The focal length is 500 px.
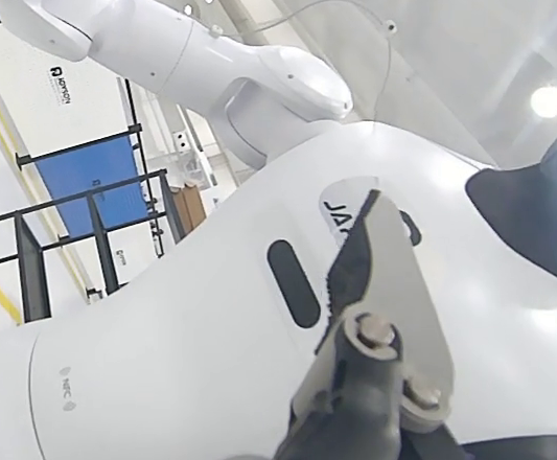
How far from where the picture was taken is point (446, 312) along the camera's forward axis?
0.374m

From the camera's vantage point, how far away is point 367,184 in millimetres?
414

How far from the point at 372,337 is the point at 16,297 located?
3049 millimetres

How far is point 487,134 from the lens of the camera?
447.7 centimetres

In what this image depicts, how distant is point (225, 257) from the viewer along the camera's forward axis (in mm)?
436

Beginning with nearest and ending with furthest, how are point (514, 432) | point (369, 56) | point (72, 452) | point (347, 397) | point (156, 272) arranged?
point (347, 397)
point (514, 432)
point (72, 452)
point (156, 272)
point (369, 56)

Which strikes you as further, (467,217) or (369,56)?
(369,56)

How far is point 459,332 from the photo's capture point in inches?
14.70

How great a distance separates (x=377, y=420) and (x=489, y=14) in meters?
4.320

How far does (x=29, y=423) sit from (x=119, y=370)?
0.094 metres

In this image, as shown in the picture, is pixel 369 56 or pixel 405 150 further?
pixel 369 56

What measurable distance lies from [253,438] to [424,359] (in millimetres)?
329

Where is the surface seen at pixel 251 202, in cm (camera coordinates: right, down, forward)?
(-2.2, -2.3, 44.8)

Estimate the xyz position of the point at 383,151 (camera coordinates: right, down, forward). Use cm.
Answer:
(8.3, -6.5, 44.9)

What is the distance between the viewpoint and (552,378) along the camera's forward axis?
0.391 metres

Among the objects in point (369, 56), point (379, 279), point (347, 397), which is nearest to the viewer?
point (347, 397)

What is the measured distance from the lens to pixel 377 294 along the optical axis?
10.5 centimetres

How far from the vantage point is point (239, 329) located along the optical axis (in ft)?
1.340

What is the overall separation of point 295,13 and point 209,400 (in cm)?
550.9

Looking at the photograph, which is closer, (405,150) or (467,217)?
(467,217)

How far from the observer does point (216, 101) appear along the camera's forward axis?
56.7 centimetres

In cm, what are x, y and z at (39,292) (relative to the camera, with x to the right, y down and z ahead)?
(-98.6, 28.4, 199.6)

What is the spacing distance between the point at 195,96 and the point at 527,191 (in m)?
0.312
